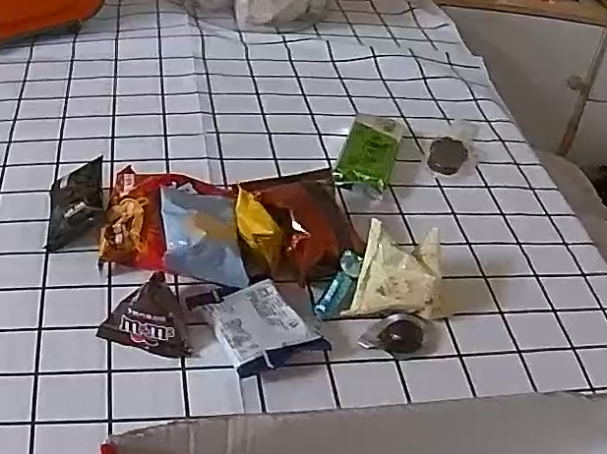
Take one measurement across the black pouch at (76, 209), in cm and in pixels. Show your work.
True size ~ 6.2 cm
Opposite edges: (73, 247), (80, 166)
Apparent size = sqrt((80 - 73)**2 + (247 - 166)**2) = 81 px
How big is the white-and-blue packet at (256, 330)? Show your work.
True size ~ 5.6 cm
Opposite edges: (223, 346), (298, 312)
Apparent size = sqrt((298 - 223)**2 + (346 - 312)**2) = 82 px
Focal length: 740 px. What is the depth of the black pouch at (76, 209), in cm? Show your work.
Depth = focal length * true size / apparent size = 740 * 6.2 / 81 = 56.6 cm
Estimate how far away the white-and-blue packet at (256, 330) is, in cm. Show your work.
Depth = focal length * true size / apparent size = 740 * 5.6 / 82 = 50.5 cm
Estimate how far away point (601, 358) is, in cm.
50.8
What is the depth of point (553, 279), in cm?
56.0
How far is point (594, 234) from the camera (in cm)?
99.7
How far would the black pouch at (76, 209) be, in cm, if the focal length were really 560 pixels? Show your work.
Depth = focal length * true size / apparent size = 560 * 6.2 / 81 = 42.9 cm
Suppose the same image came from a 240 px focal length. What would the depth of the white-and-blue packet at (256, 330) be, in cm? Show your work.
Depth = focal length * true size / apparent size = 240 * 5.6 / 82 = 16.4 cm
